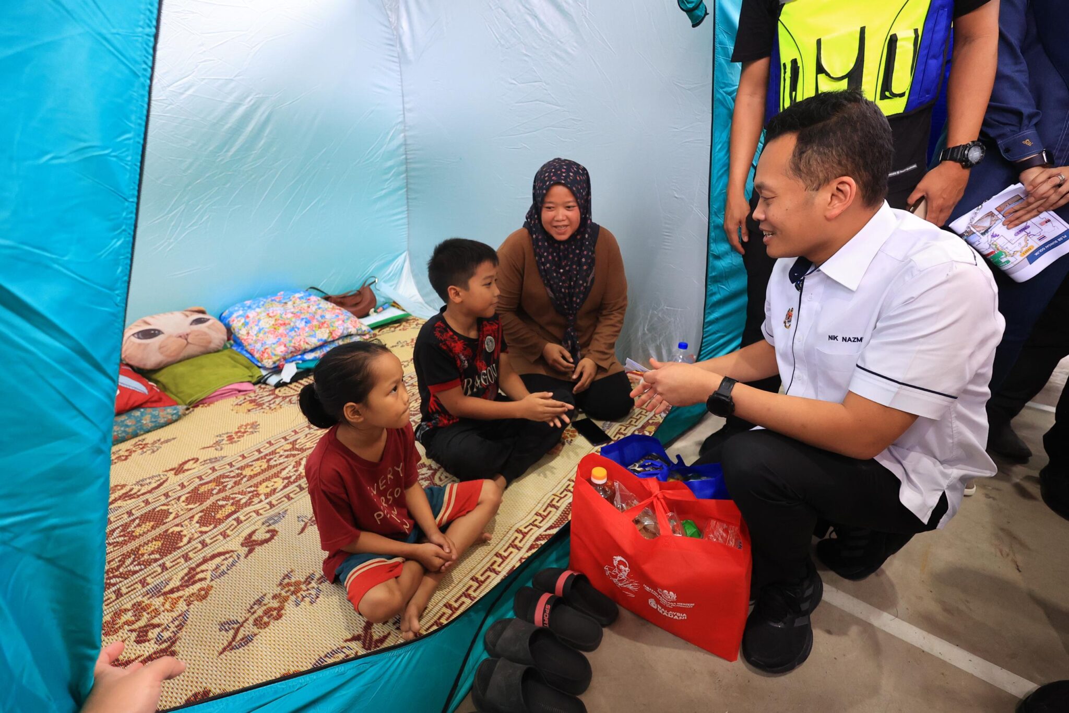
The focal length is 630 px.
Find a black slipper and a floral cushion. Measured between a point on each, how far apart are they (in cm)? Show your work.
Black slipper: pixel (539, 653), depth ≈ 121.1 cm
Floral cushion: pixel (288, 326), depth ≈ 229.7 cm
Difference in the image plane ≈ 114.0 cm
Depth difference = 229.7 - 121.1 = 108.6 cm
Total distance = √(difference in the image plane² + depth difference²) = √(114.0² + 108.6²) = 157.4 cm
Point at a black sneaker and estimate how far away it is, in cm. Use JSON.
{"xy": [782, 626], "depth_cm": 125.4}
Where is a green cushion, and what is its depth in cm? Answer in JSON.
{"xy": [204, 375], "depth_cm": 209.7}
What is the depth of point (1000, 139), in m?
1.324
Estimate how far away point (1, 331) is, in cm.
75.5
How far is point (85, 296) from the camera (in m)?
0.830
